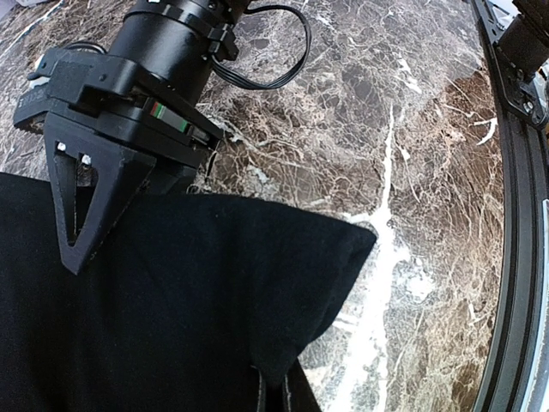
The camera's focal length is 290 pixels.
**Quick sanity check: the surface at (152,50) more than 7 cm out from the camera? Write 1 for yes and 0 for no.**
1

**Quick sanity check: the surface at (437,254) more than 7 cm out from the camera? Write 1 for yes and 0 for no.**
1

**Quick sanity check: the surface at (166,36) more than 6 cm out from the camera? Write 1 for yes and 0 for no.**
1

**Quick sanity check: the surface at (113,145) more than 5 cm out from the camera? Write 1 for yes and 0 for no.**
1

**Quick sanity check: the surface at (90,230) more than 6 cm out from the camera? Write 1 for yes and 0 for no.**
1

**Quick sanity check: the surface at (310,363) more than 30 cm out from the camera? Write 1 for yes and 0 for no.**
0

